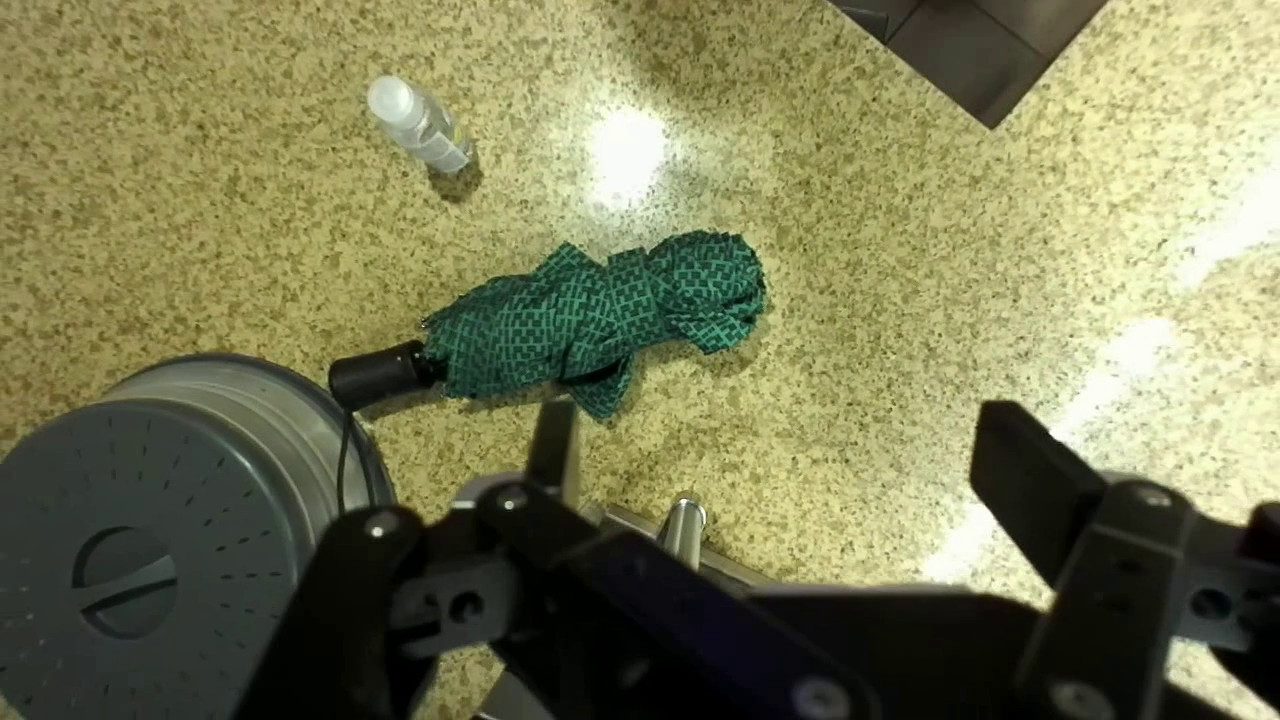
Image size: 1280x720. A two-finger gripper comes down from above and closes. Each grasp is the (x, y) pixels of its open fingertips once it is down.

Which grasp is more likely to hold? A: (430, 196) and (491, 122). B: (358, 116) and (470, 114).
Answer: B

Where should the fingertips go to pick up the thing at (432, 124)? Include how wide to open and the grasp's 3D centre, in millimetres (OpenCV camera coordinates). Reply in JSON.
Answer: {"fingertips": [[387, 156], [444, 80]], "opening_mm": 55, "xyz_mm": [-133, -141, 426]}

